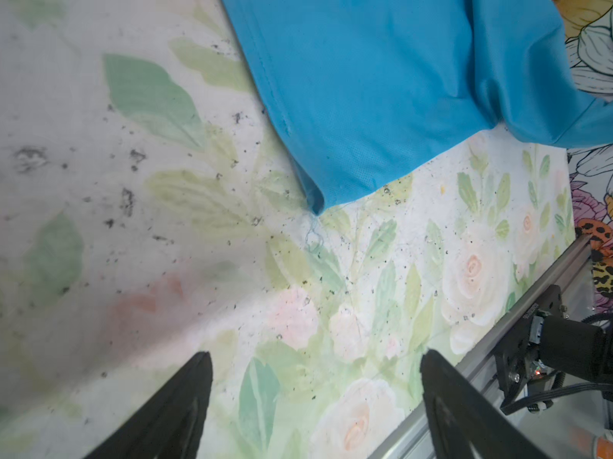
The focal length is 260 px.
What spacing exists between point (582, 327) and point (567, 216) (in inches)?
9.05

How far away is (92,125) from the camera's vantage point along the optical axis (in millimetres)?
121

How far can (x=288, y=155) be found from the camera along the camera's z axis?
0.17 m

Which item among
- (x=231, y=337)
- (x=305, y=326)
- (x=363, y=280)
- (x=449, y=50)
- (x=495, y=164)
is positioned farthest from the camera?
(x=495, y=164)

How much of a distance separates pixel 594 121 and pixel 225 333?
0.35 metres

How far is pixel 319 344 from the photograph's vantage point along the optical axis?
0.598ft

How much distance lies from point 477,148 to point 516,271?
0.17 m

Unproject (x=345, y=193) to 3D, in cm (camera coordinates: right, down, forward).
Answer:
(2.8, -2.5, 18.2)

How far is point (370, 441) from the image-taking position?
0.678 ft

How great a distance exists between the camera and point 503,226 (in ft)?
1.04

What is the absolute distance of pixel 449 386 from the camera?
0.249 feet

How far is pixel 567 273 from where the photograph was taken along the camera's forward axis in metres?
0.43

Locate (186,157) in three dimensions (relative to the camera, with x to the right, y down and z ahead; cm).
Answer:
(-6.4, -3.6, 14.0)

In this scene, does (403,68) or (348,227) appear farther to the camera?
(403,68)

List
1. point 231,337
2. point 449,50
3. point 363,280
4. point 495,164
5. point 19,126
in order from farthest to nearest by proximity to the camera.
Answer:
point 495,164 → point 449,50 → point 363,280 → point 231,337 → point 19,126

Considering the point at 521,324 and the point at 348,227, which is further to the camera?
the point at 521,324

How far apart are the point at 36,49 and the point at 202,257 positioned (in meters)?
0.11

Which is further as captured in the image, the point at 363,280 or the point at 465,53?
the point at 465,53

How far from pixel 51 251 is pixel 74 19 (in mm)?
97

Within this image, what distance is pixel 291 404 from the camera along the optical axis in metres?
0.17

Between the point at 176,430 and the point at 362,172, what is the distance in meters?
0.17

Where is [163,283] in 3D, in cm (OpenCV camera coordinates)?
(-7.2, 2.5, 13.6)

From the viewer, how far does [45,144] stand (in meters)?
0.11
